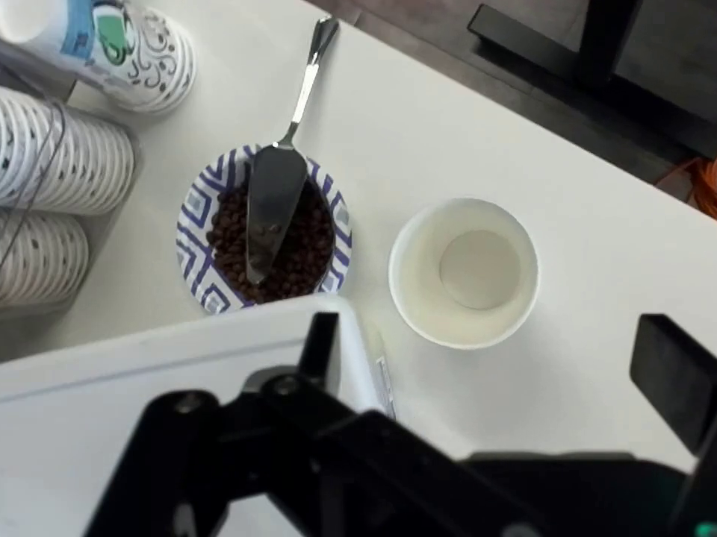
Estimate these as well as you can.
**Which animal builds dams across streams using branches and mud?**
Beavers build dams across streams with branches and mud.

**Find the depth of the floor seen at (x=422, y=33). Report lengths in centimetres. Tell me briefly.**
The floor seen at (x=422, y=33) sits about 127 centimetres away.

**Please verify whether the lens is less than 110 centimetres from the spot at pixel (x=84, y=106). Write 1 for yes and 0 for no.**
1

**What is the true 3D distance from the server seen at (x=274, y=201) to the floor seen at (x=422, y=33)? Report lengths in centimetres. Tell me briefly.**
Roughly 100 centimetres in a straight line.

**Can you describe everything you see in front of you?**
I'm looking down at a white tabletop with a patterned bowl of small dark brown pieces that look like coffee beans, with a metal server resting in it, and an open white cup beside it. Stacks of patterned paper cups lie on the left, and a white lidded object is at the lower left. My black gripper shows along the bottom, and a dark floor with a black stand is visible past the table edge.

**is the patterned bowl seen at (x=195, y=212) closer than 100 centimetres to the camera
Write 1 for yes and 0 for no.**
1

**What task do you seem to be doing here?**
I seem to be getting ready to scoop the brown beans from the bowl into the white cup with the metal server.

